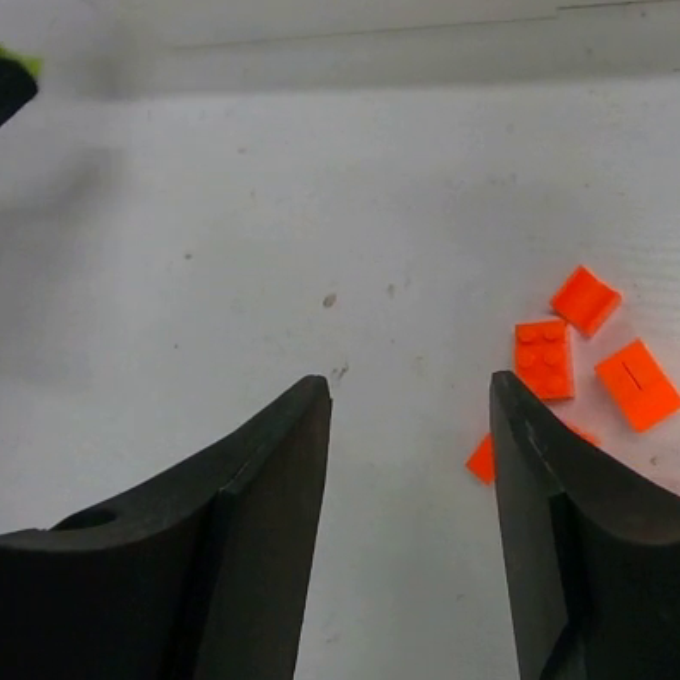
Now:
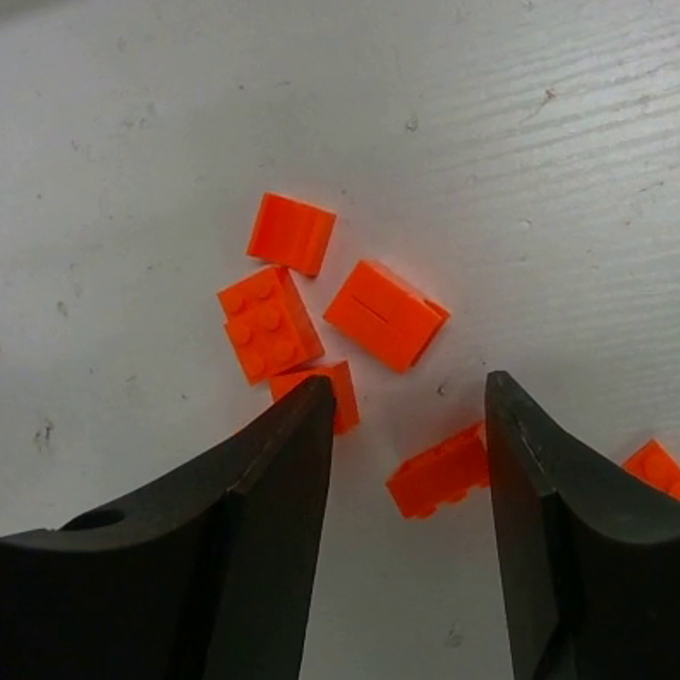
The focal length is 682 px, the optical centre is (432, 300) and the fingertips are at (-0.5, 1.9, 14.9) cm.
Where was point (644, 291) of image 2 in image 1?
out of view
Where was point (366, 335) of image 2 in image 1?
[621, 394]
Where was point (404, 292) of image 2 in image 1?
[663, 374]
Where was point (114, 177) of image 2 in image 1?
[467, 214]
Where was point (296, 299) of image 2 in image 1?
[568, 349]
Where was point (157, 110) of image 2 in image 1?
[517, 180]
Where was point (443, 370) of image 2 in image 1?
[662, 445]
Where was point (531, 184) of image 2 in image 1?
out of view
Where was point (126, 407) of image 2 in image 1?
[406, 376]
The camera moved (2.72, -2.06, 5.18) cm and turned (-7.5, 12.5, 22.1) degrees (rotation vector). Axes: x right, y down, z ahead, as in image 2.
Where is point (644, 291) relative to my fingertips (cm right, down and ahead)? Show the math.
In image 1: out of view, so can't triangulate
Depth by eye ≈ 15.5 cm
Right of the camera = (x - centre x) × depth / focal length = (644 - 432) × 15.5 / 682 = 4.8 cm
Down from the camera = (y - centre y) × depth / focal length = (291 - 300) × 15.5 / 682 = -0.2 cm
From the fingertips = (right, down, depth) - fingertips = (4.8, -0.2, 15.5) - (-0.5, 1.9, 14.9) = (5.3, -2.1, 0.6) cm
Between the fingers? no
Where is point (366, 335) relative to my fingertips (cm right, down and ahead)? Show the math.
In image 1: (621, 394)
Lens distortion: small
With the camera's turn undone = (621, 394) rotated by (7.5, -12.5, -22.1) degrees = (474, 257)
Parallax in x = 474 - 366 = 108 px
Pixels from centre = 474 - 432 = 42 px
Depth = (focal length × move right - pixels from centre × move ahead) / parallax = (682 × 2.72 - 42 × 5.18) / 108 = (1855.04 - 217.56) / 108 = 1637.48 / 108 = 15.2 cm
Right of the camera = (x - centre x) × depth / focal length = (366 - 432) × 15.2 / 682 = -1.5 cm
Down from the camera = (y - centre y) × depth / focal length = (335 - 300) × 15.2 / 682 = 0.8 cm
From the fingertips = (right, down, depth) - fingertips = (-1.5, 0.8, 15.2) - (-0.5, 1.9, 14.9) = (-1.0, -1.1, 0.3) cm
Between the fingers? maybe
